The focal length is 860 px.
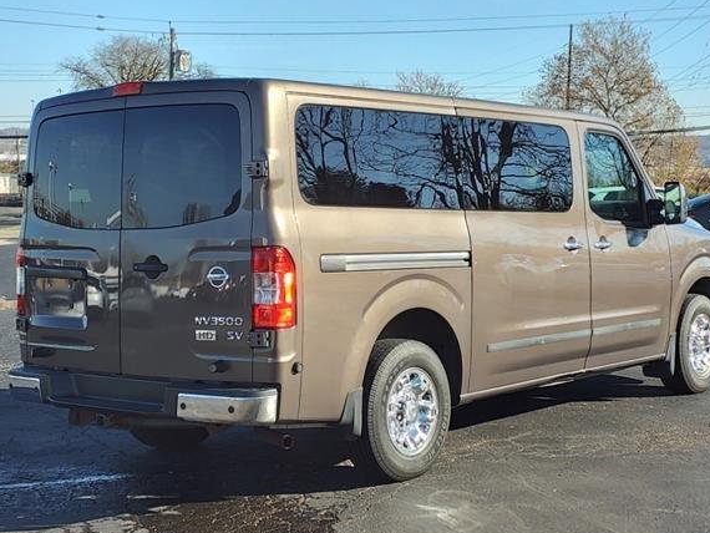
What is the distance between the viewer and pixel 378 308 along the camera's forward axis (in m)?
4.79

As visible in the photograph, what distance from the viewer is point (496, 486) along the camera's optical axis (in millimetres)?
5004

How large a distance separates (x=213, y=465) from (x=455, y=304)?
76.0 inches

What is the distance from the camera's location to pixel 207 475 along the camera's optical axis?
5431 millimetres

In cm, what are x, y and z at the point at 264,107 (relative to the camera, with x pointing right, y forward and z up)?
(-46, 441, 82)

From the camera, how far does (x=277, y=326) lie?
430cm

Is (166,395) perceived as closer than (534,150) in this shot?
Yes

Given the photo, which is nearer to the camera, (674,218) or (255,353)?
(255,353)

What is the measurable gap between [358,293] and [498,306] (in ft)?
4.11

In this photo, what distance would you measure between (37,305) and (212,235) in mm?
1458

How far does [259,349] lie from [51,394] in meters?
1.50

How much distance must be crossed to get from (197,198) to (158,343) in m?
0.81

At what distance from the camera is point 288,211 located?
14.4 ft

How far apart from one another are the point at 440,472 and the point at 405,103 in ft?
7.43

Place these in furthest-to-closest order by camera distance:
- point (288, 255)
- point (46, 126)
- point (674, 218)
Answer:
1. point (674, 218)
2. point (46, 126)
3. point (288, 255)

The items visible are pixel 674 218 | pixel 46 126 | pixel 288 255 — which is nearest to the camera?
pixel 288 255

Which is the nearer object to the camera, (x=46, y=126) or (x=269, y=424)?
(x=269, y=424)

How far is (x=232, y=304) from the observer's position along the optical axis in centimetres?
437

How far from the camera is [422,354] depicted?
5101 millimetres

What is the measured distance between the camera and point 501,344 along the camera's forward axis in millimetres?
5580

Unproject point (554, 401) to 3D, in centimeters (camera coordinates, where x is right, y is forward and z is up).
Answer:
(168, 720, -114)

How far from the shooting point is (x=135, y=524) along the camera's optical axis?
4564 mm

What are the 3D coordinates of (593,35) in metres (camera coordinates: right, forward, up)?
(14.80, 53.28, 14.34)
